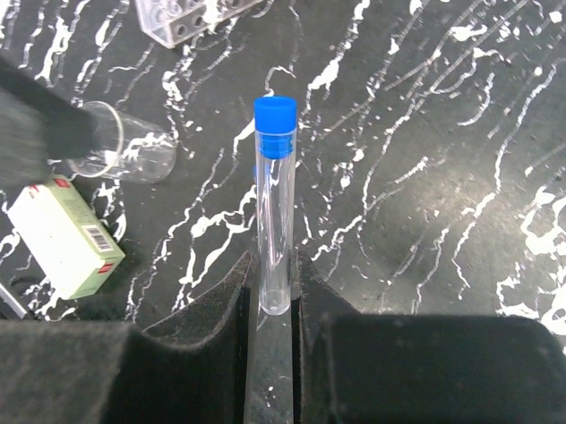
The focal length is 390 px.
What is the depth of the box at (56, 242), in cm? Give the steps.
Real span ≈ 6.4 cm
Edges: (35, 258), (94, 215)
Apparent span = √((94 - 35)² + (258 - 215)²) = 73 px
Distance from the camera = focal length · real span / apparent span = 390 · 6.4 / 73 = 34.2 cm
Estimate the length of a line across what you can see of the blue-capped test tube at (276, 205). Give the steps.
Real span ≈ 1.2 cm
Edges: (257, 205), (293, 205)
Apparent span = 293 - 257 = 36 px
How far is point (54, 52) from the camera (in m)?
0.405
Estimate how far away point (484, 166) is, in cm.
26.1
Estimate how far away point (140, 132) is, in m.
0.304
